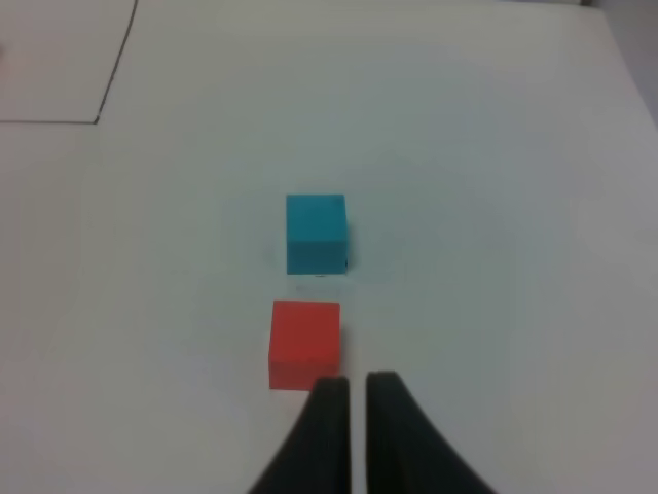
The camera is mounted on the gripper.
How far back from the lens is the spot at [291, 57]?
Answer: 0.605 m.
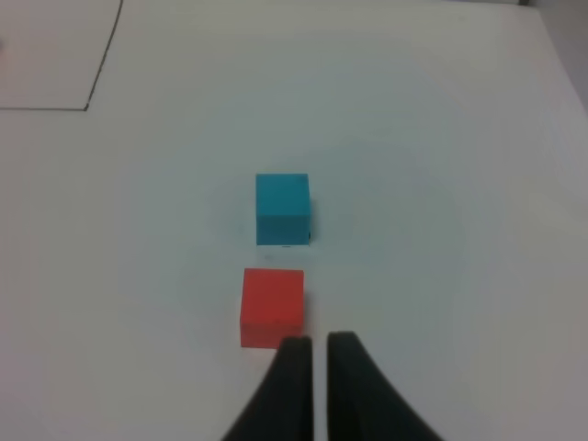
How far back from the lens is the spot at [310, 258]?
Answer: 0.437 m.
